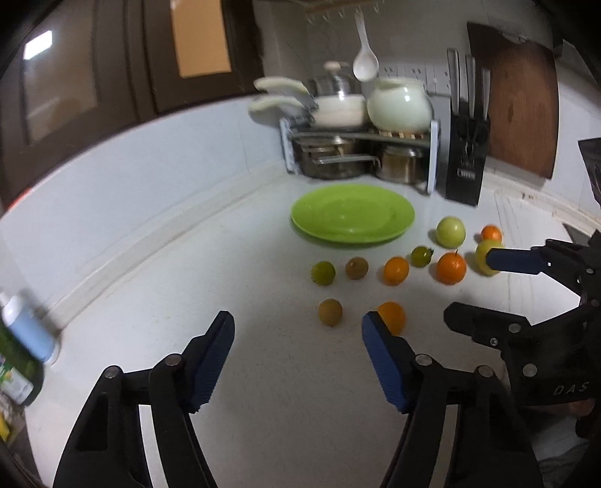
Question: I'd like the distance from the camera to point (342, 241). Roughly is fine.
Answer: 32 cm.

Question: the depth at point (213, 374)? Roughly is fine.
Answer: 8 cm.

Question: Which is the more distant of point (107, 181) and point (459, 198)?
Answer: Point (459, 198).

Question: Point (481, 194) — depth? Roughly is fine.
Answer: 44 cm.

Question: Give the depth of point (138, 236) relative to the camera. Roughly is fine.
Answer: 38 cm.

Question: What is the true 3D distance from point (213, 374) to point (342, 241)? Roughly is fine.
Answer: 27 cm.

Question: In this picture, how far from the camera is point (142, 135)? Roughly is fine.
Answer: 32 cm.

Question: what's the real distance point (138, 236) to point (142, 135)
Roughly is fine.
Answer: 20 cm.

